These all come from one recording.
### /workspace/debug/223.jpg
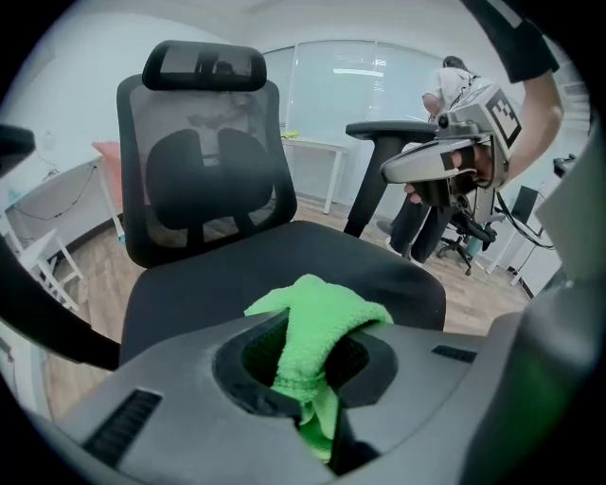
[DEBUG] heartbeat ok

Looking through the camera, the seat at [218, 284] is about 22.5 centimeters away.
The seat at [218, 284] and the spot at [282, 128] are 248.8 centimeters apart.
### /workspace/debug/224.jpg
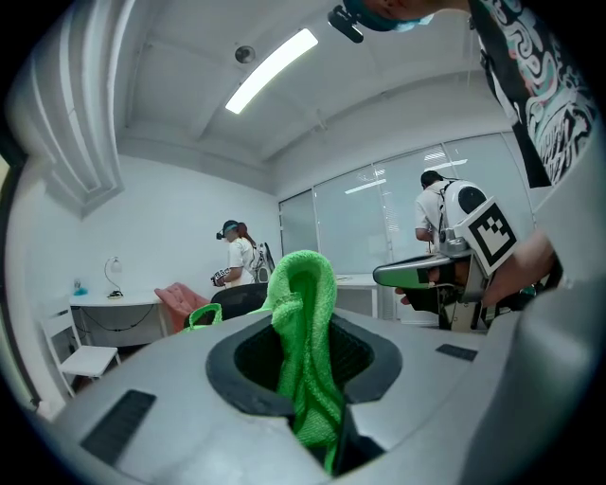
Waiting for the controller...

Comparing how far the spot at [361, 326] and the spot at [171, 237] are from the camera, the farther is the spot at [171, 237].
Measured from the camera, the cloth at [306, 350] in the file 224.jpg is 8.8 centimeters away.
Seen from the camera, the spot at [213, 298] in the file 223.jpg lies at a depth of 19.7 centimeters.
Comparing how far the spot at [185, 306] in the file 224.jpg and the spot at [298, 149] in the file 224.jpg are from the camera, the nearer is the spot at [185, 306] in the file 224.jpg.
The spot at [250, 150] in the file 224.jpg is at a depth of 290.2 centimeters.
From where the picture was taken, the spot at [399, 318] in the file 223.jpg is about 17.6 centimeters away.
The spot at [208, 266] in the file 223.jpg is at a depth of 26.4 centimeters.
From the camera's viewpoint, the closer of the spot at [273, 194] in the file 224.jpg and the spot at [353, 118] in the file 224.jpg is the spot at [353, 118] in the file 224.jpg.
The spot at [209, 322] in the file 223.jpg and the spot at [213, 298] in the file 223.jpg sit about 4.5 centimeters from each other.
